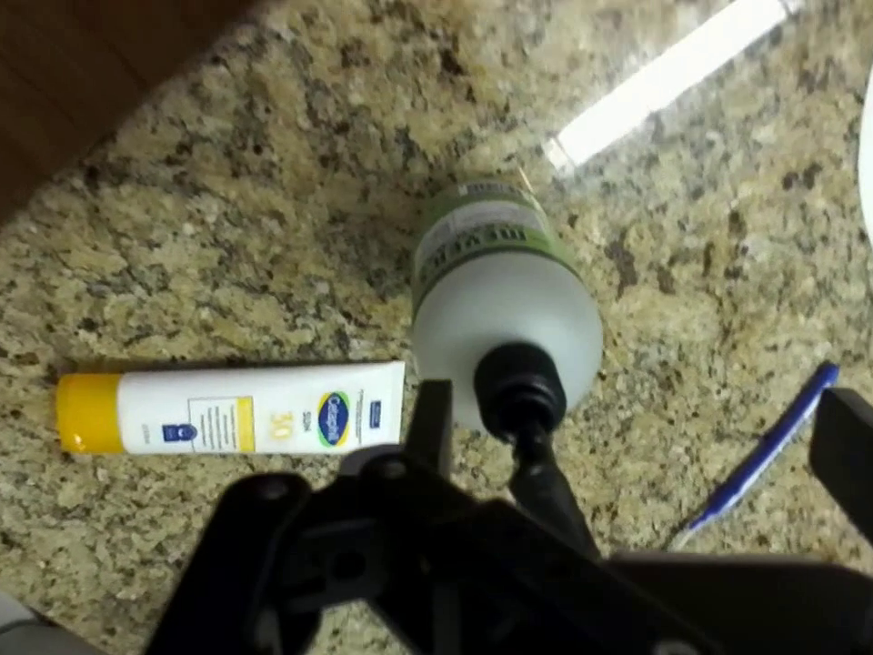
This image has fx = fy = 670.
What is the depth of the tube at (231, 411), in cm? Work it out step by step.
Real size ~ 4.5 cm
Endpoints: (230, 369), (233, 452)
Size in the image = sqrt((233 - 230)**2 + (452 - 369)**2) = 83 px
Distance = focal length * real size / size in the image = 670 * 4.5 / 83 = 36.3 cm
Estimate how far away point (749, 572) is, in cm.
9.4
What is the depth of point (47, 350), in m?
0.332
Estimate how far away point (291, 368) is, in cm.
34.5
